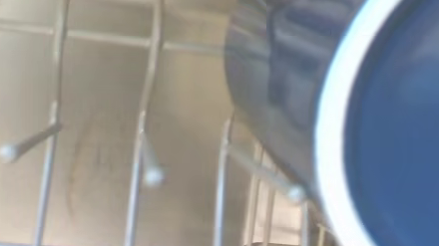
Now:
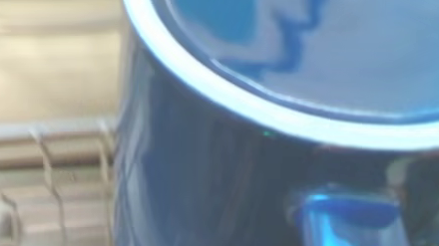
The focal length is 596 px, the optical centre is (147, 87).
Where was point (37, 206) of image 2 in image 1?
out of view
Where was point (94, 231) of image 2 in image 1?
[109, 7]
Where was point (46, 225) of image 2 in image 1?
out of view
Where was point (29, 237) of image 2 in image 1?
out of view
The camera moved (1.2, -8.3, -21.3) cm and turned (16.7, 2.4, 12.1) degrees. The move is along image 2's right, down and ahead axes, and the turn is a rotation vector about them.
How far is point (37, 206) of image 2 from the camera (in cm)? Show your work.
In image 1: out of view, so can't triangulate
Depth by eye ≈ 68.6 cm
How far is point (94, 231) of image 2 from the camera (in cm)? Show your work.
In image 1: (109, 7)
Lens distortion: small
With the camera's turn undone = (109, 7) rotated by (-16.7, -2.4, -12.1) degrees = (86, 193)
Disparity in y = 193 - 231 = -38 px
Pixels from centre = 193 - 87 = 106 px
Depth = (focal length · move down - pixels from centre · move ahead) / disparity = (596 · (-8.3) - 106 · (-21.3)) / (-38) = (-4946.8 - (-2257.8)) / (-38) = -2689 / (-38) = 70.8 cm
